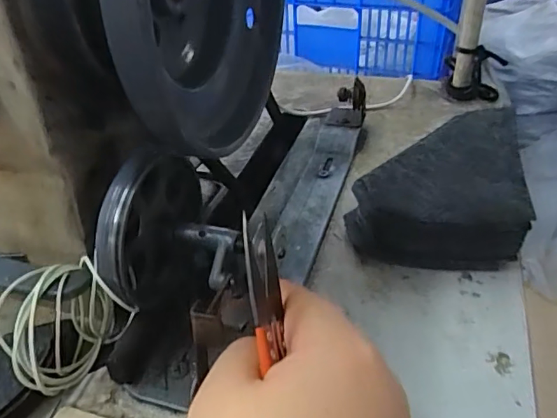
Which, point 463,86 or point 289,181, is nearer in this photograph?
point 289,181

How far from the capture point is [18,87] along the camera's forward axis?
195mm

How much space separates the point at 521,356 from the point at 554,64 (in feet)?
4.505

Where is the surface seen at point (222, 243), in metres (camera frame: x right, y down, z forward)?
(-0.026, 0.016, 0.228)

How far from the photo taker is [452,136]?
327 millimetres

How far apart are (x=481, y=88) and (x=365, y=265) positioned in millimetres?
268

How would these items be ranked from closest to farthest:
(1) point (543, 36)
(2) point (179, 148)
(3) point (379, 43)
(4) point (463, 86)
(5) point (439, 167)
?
(2) point (179, 148) < (5) point (439, 167) < (4) point (463, 86) < (3) point (379, 43) < (1) point (543, 36)

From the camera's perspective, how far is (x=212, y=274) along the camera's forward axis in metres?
0.226

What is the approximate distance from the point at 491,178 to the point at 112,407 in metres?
0.236

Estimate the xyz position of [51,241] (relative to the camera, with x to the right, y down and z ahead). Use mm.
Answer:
(-115, 17, 247)

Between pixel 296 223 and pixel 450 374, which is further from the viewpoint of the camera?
pixel 296 223

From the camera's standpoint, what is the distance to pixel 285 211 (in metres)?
0.335

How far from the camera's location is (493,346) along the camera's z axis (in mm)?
241

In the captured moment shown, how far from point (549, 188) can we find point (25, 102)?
1.466 metres

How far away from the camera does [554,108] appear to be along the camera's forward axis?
142.7 cm

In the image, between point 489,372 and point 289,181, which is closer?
point 489,372

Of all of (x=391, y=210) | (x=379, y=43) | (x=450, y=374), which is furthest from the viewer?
(x=379, y=43)

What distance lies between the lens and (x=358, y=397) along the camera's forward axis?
0.140 m

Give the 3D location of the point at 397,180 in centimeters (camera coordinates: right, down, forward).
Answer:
(7.0, -1.7, 28.8)

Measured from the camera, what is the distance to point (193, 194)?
0.855 ft

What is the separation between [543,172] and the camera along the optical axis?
1417 mm

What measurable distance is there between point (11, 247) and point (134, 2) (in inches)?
5.97

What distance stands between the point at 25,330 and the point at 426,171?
0.231 m
